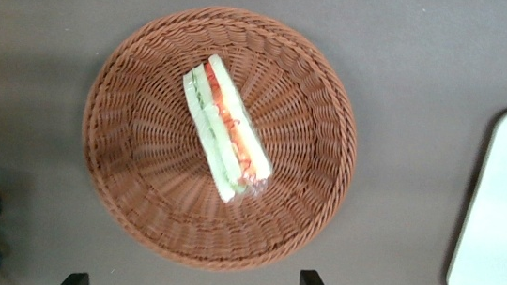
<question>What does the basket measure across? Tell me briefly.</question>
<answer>roughly 29.0 cm</answer>
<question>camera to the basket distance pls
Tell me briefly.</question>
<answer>43.9 cm, roughly.</answer>
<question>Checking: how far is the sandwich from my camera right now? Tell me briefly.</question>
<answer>Looks like 34.2 cm.</answer>
